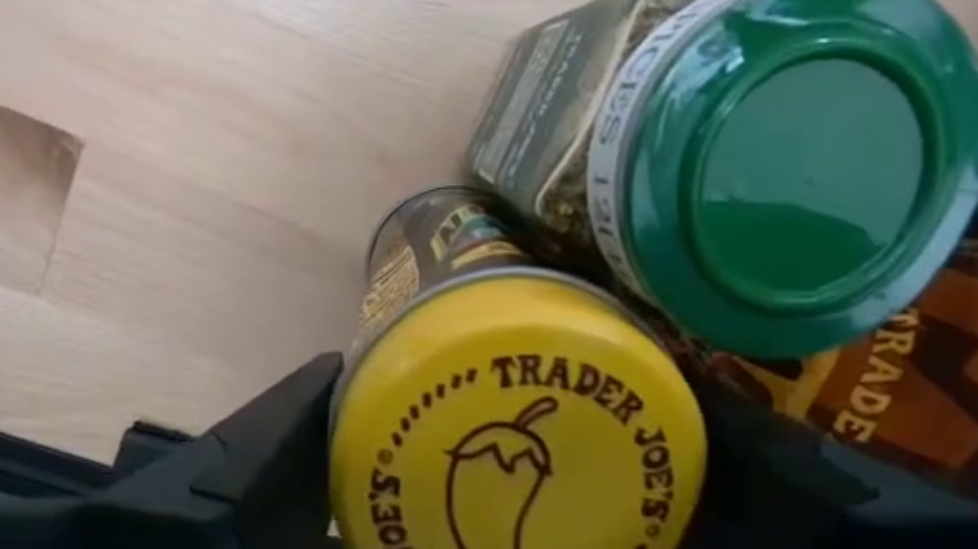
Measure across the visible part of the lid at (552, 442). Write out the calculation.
Physical size ≈ 4.6 cm
Edges: (332, 442), (705, 442)
Size in pixels = 705 - 332 = 373 px
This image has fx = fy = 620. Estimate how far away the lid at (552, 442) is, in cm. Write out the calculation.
Depth = focal length × physical size / size in pixels = 620 × 4.6 / 373 = 7.6 cm
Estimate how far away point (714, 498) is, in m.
0.079
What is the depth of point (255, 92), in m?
0.163
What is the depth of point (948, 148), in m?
0.072
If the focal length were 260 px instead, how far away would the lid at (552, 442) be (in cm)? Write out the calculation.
Depth = focal length × physical size / size in pixels = 260 × 4.6 / 373 = 3.2 cm
